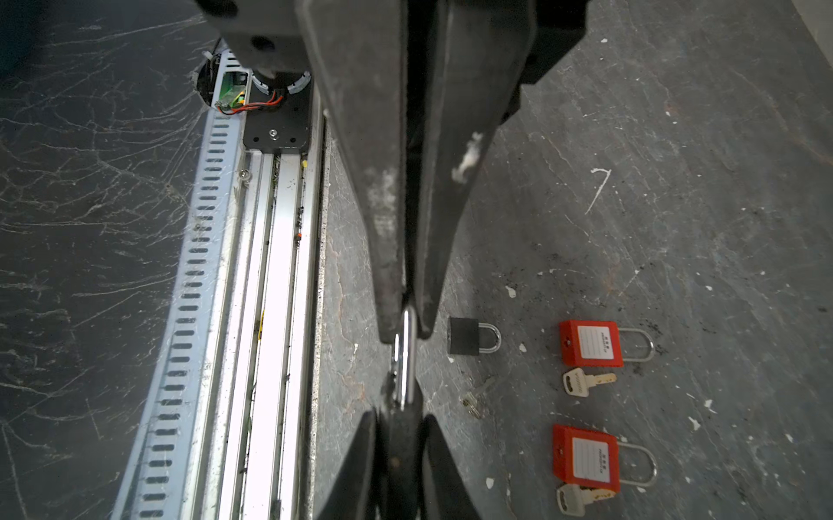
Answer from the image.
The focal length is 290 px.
From the camera's view, which side of the gripper, right or left, is the same side the red padlocks seen at (590, 342) is on? Right
Adding atmospheric haze in post, where far objects fade toward gray, which of the red padlocks seen at (590, 342) or the silver shackle seen at (406, 360) would fade more toward gray? The red padlocks
When the red padlocks seen at (590, 342) and the silver shackle seen at (406, 360) are slid together sideways, which edge of the red padlocks seen at (590, 342) makes contact, left or right? Left
